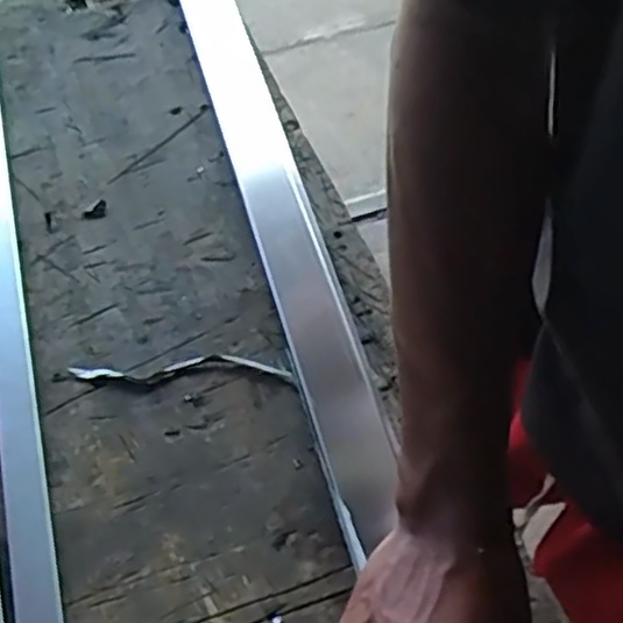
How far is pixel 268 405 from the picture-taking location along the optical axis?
1.796 feet

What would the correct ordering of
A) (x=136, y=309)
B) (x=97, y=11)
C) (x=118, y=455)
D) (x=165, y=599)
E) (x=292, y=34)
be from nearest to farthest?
(x=165, y=599), (x=118, y=455), (x=136, y=309), (x=97, y=11), (x=292, y=34)

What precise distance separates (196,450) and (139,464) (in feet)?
0.13

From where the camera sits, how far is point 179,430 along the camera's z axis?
53.2cm

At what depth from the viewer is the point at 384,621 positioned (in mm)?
396

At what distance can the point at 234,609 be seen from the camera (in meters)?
0.46

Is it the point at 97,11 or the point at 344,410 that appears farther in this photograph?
the point at 97,11

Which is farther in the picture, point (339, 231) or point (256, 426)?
point (339, 231)

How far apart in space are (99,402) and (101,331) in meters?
0.06

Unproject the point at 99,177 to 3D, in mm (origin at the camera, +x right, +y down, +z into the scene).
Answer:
(-176, -111, 668)

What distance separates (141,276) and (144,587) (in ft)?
0.79

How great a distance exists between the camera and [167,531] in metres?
0.49

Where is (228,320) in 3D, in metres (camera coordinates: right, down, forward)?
(-0.060, 0.007, 0.585)

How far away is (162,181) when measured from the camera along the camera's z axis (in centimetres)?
66.9

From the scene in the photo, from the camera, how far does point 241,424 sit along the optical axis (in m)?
0.54

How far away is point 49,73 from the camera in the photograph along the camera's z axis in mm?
739

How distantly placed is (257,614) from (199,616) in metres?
0.04

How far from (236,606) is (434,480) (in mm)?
149

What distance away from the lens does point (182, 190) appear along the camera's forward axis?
663 mm

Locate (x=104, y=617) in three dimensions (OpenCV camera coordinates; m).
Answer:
(-0.123, 0.182, 0.459)

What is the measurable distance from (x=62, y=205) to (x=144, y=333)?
0.488 feet

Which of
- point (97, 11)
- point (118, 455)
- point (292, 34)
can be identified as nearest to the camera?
point (118, 455)

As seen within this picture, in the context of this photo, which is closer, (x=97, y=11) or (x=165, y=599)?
(x=165, y=599)
